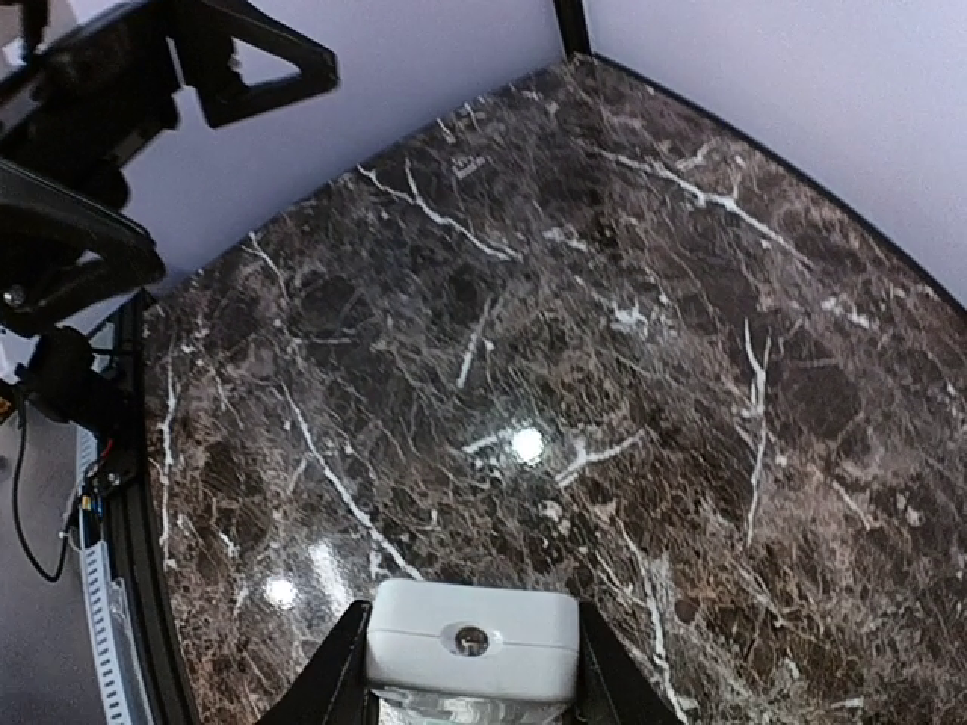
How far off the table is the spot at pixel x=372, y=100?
5.5 cm.
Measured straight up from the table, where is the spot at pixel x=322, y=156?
2.3 cm.
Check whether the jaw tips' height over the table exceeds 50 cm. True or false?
False.
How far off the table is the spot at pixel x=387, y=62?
9.0 cm.
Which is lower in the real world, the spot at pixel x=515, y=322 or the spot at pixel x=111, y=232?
The spot at pixel x=515, y=322.
